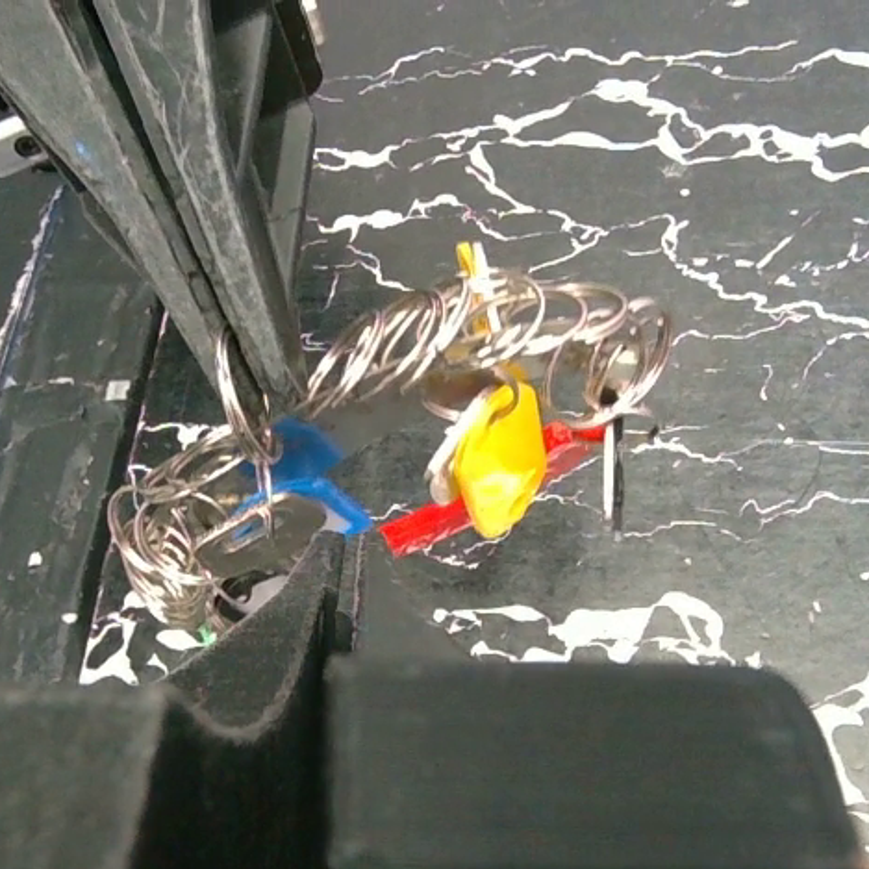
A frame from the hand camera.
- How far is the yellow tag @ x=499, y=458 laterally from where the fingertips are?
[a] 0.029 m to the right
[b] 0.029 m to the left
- a
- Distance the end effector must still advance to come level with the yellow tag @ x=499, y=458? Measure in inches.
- 0.6 in.
